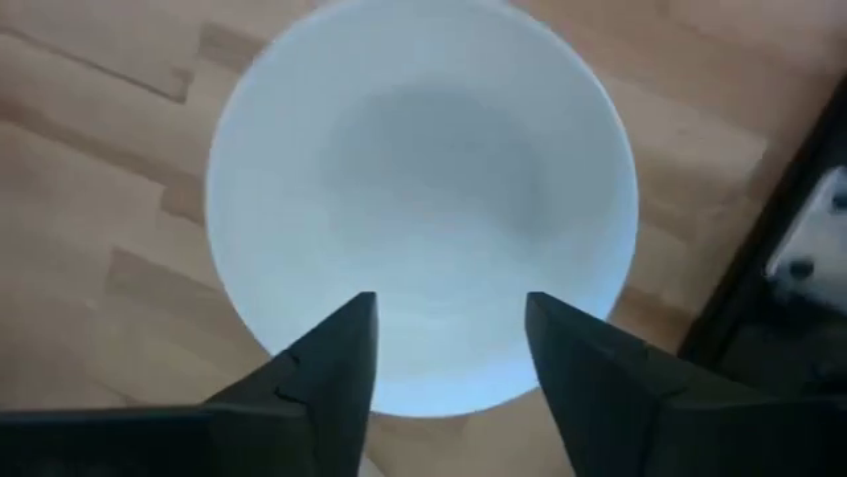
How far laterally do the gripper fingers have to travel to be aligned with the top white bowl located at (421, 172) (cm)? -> 1.1 left
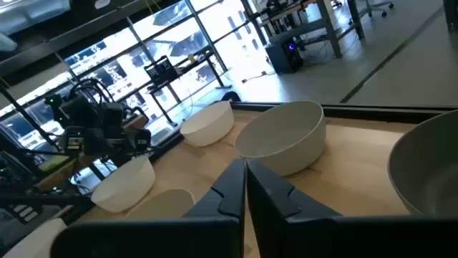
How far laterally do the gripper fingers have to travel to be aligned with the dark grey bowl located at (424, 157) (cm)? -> 19.0 right
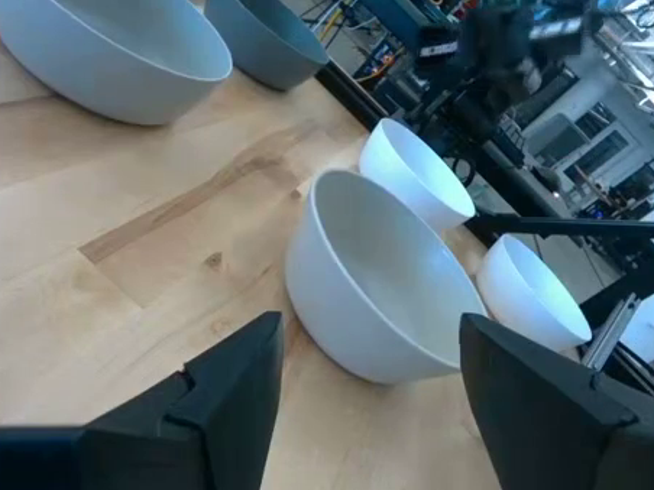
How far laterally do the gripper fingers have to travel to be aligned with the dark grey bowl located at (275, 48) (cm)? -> 6.4 left
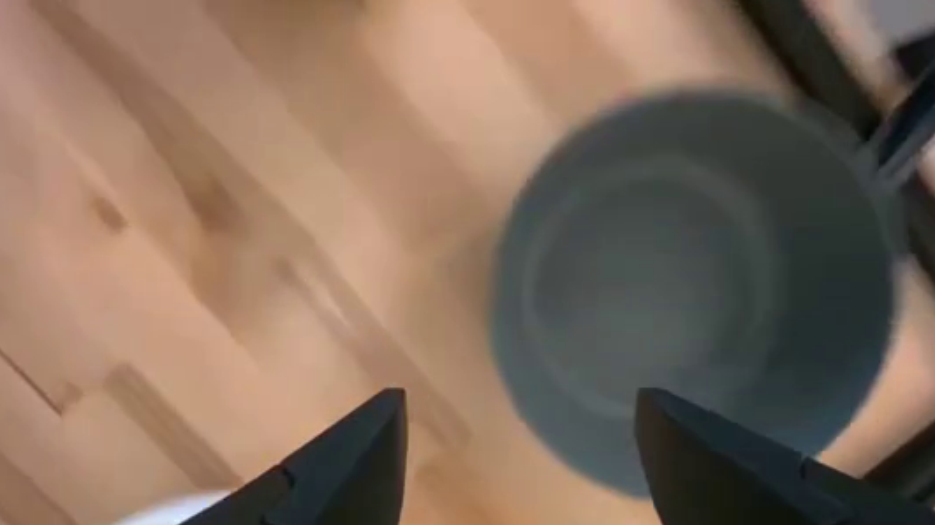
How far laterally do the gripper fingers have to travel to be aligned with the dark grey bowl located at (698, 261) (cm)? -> 8.9 right
